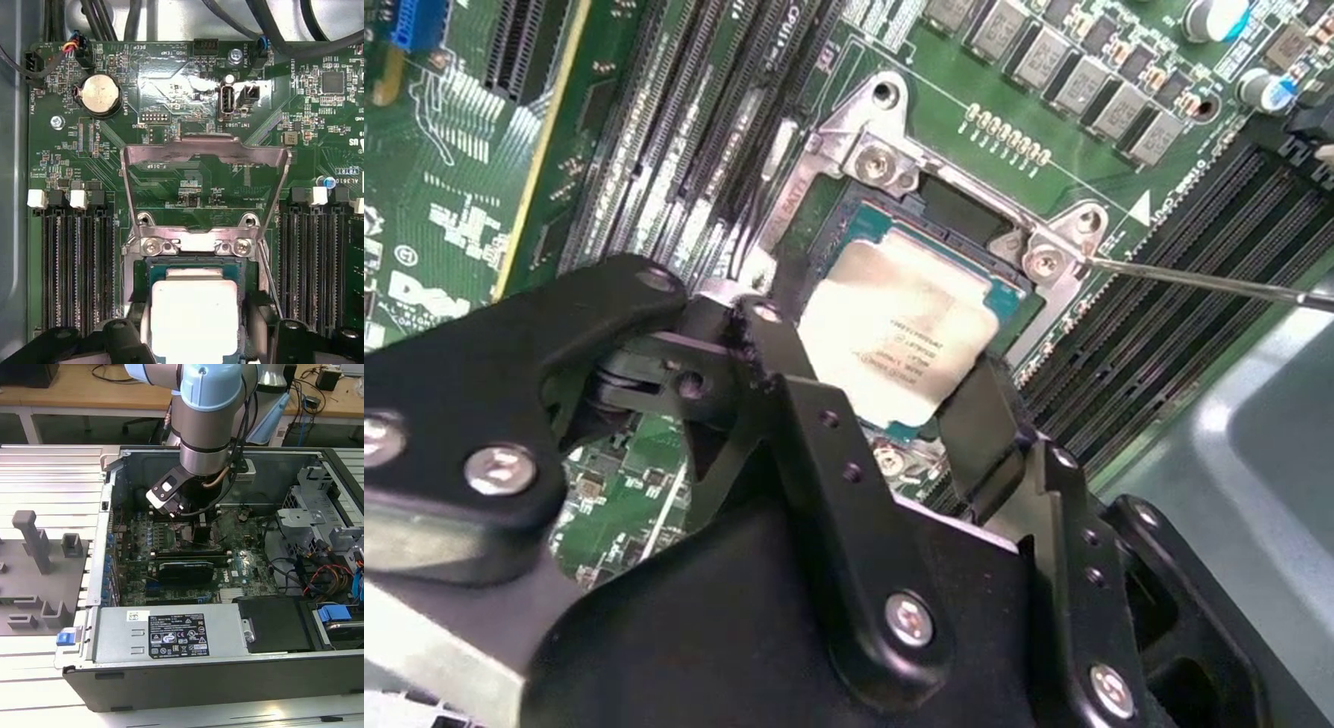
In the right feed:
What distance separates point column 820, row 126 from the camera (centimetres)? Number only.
12.9
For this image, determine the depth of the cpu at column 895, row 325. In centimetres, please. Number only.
14.7
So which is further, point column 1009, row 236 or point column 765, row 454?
point column 1009, row 236
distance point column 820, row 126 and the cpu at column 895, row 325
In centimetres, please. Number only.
4.9
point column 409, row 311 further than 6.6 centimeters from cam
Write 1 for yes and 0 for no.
1
